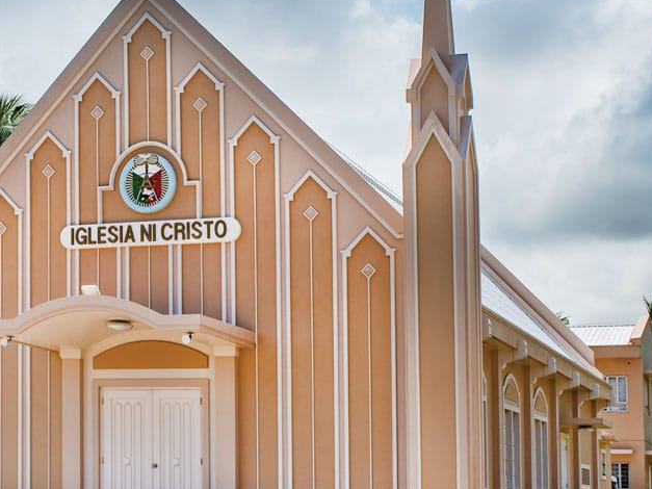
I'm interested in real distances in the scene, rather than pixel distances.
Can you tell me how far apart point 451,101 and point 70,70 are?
746 cm

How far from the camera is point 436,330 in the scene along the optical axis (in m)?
23.7

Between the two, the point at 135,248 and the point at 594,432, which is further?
the point at 594,432

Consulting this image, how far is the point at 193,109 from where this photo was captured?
26131 mm

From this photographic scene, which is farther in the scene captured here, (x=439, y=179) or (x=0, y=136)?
(x=0, y=136)

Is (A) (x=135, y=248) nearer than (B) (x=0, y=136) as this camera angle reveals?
Yes

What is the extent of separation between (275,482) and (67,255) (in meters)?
5.72

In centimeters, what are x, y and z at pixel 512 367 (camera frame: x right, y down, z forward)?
(369, 245, 2929)

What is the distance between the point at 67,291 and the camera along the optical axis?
86.0ft

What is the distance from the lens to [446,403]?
77.2 feet

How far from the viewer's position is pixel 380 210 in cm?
2484

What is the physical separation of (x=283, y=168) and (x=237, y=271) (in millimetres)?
1993

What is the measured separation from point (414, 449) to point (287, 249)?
4.15 m

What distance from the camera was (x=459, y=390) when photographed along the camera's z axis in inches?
923

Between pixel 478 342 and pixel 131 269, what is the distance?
6492 mm

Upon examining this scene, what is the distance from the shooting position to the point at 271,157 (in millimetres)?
25614

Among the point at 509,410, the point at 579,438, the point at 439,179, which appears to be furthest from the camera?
the point at 579,438

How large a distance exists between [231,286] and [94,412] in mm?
3436

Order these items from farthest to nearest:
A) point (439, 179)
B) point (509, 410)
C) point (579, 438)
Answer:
1. point (579, 438)
2. point (509, 410)
3. point (439, 179)

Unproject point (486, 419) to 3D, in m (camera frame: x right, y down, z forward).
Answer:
(2.85, 3.13, 26.30)

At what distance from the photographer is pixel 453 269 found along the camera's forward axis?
2373 centimetres

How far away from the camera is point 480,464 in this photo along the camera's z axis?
23618 millimetres

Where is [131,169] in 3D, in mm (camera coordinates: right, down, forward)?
(-3565, -1383, 26271)
